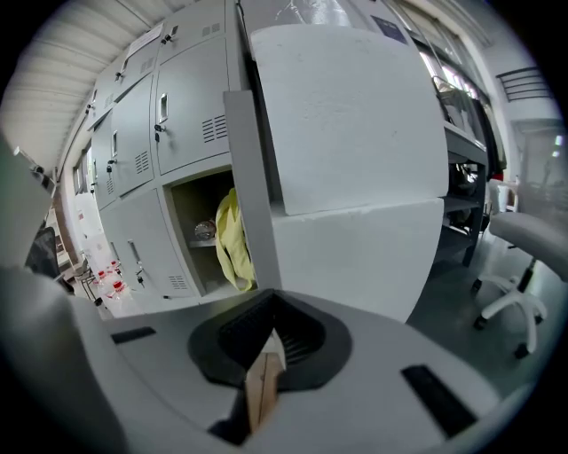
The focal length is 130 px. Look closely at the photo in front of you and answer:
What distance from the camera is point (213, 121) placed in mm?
269

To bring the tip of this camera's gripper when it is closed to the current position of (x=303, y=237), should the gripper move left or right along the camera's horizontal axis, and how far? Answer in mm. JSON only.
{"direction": "right", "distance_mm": 59}

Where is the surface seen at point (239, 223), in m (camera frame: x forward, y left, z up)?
(0.413, 0.124, 0.009)

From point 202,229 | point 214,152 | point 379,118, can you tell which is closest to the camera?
point 379,118

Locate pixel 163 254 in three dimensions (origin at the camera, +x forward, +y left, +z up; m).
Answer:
(0.390, 0.411, -0.105)

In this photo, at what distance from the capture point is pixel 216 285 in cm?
50.6

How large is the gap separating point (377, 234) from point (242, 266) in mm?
401

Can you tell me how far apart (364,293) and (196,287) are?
1.834 feet

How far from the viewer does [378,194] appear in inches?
10.00

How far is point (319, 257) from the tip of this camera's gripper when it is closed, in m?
0.200

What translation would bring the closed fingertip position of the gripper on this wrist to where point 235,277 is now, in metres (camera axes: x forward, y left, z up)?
(0.342, 0.145, -0.130)

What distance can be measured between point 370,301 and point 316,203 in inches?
13.29

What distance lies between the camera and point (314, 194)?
26.6 centimetres

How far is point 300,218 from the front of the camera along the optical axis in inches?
10.32

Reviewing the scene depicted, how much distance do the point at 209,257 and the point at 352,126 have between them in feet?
2.118

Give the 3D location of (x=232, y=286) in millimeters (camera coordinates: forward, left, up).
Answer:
(499, 183, -247)

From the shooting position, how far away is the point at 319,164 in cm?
24.5

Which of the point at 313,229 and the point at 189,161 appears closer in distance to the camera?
the point at 313,229

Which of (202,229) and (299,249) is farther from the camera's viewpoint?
(202,229)

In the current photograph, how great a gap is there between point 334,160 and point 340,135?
0.055 metres

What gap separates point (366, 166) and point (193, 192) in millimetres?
563

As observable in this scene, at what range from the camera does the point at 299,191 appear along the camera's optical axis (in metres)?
0.265

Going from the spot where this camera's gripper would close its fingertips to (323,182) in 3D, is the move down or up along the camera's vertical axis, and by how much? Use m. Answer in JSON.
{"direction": "up", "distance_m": 0.141}

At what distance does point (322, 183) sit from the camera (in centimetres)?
25.7

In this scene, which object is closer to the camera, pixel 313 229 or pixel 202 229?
pixel 313 229

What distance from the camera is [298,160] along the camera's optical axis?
0.246 meters

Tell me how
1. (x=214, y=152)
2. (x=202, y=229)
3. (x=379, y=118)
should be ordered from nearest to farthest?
(x=379, y=118), (x=214, y=152), (x=202, y=229)
